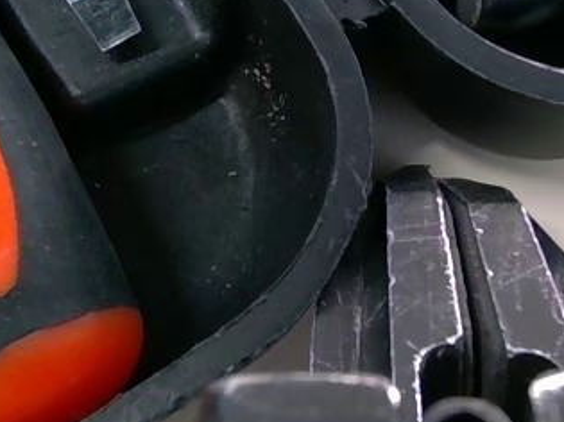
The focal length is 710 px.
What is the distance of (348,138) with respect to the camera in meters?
0.082

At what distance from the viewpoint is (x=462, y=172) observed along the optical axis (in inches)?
4.35

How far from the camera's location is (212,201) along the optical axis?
10.5 centimetres

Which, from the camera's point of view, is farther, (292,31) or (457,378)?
(292,31)

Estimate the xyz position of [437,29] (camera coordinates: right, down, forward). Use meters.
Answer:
(0.019, -0.023, 0.085)

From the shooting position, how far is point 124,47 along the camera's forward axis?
0.335ft

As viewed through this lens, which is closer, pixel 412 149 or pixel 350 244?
pixel 350 244

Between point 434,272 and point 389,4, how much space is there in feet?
0.123

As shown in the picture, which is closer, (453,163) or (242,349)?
(242,349)

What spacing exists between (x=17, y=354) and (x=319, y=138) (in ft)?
0.136

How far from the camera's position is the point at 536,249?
7.2cm

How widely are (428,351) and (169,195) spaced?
5.4 centimetres

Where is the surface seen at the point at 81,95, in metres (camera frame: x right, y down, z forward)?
(-0.029, -0.017, 0.107)

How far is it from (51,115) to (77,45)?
11mm

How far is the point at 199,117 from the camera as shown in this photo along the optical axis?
0.349 feet

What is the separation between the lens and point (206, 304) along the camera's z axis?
98 mm

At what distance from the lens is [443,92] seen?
9.0cm

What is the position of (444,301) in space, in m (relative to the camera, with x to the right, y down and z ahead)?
(0.016, 0.009, 0.066)

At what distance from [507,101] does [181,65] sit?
0.045m

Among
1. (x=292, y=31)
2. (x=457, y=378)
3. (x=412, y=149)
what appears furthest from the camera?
(x=412, y=149)

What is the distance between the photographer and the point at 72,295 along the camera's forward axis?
0.276ft

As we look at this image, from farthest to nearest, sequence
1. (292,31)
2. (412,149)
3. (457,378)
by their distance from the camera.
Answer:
(412,149) > (292,31) > (457,378)
